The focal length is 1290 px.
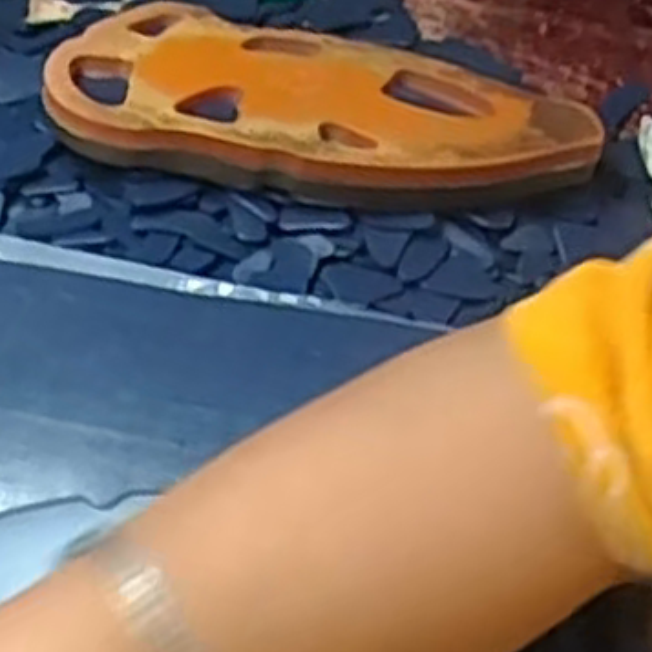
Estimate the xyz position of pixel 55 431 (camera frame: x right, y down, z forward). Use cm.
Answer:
(-9.2, 3.6, 43.8)

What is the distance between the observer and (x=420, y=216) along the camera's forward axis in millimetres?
539

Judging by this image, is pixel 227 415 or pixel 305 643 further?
pixel 227 415

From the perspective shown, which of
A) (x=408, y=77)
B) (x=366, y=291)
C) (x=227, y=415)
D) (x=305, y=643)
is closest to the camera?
(x=305, y=643)

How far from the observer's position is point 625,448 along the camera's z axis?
0.296 metres

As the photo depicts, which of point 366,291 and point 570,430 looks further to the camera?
point 366,291

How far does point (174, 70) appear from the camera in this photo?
1.838 ft

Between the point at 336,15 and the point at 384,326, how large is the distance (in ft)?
0.861

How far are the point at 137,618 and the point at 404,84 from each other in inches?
14.60

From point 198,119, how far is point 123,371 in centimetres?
12.4

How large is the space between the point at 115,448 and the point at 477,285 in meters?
0.177

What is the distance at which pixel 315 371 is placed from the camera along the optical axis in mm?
465

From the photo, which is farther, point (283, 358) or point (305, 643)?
point (283, 358)

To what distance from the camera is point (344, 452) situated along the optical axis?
29.8 centimetres

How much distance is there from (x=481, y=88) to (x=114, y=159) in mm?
173

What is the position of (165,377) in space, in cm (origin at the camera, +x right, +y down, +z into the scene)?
(-5.7, 1.8, 45.8)

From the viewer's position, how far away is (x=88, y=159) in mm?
542

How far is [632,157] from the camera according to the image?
613 mm

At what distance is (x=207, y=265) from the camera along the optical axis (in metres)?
0.527

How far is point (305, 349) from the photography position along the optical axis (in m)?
0.470

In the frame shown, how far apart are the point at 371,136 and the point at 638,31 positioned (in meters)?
0.229

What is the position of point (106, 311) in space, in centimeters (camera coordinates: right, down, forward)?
(-8.2, -0.6, 47.9)

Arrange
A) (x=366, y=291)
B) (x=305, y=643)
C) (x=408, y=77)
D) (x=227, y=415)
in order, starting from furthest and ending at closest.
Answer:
(x=408, y=77) > (x=366, y=291) > (x=227, y=415) > (x=305, y=643)
